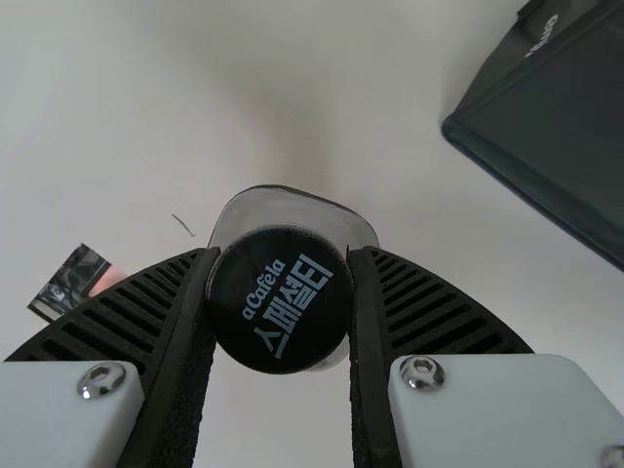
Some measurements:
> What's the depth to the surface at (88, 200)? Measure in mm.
The surface at (88, 200) sits about 284 millimetres away.
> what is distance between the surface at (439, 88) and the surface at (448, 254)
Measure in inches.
roughly 5.4 inches
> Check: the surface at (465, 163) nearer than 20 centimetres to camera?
no
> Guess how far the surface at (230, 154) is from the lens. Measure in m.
About 0.296 metres.
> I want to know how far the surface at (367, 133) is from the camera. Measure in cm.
I'd estimate 30.7 centimetres.
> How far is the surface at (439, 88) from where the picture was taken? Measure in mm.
315 millimetres, roughly.
